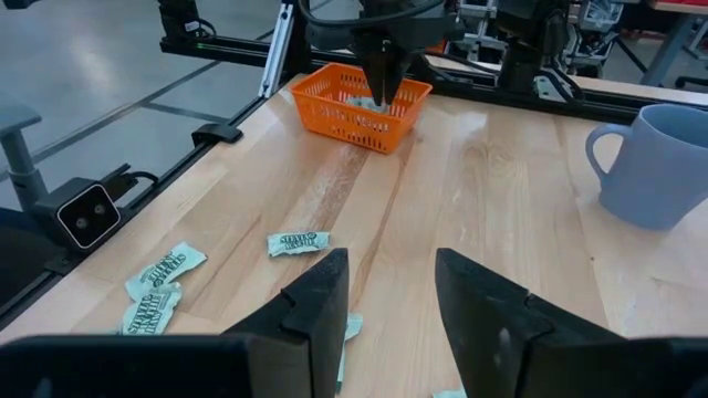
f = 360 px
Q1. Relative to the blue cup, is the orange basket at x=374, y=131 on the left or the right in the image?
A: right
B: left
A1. B

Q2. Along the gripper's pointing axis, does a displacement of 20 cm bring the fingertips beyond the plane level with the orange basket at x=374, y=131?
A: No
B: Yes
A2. A

